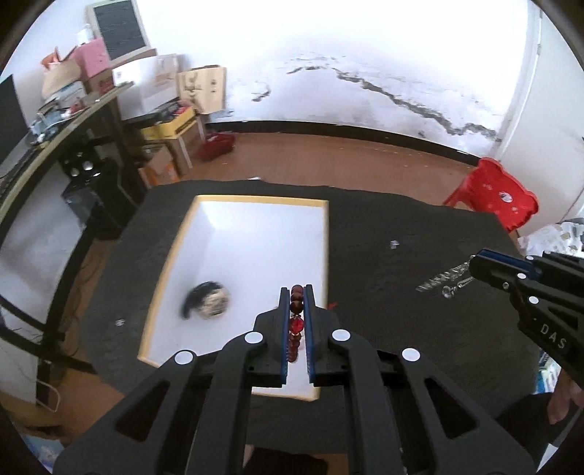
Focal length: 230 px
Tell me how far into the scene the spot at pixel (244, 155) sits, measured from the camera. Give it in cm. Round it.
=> Its depth is about 141 centimeters.
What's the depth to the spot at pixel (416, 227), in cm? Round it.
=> Somewhere near 48 centimeters.
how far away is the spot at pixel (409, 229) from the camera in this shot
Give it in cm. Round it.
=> 48 centimeters.
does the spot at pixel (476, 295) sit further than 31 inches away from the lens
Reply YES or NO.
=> NO.
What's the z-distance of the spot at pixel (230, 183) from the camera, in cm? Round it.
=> The camera is 58 centimeters from the spot at pixel (230, 183).
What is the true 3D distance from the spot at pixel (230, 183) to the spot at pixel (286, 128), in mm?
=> ~1176 millimeters
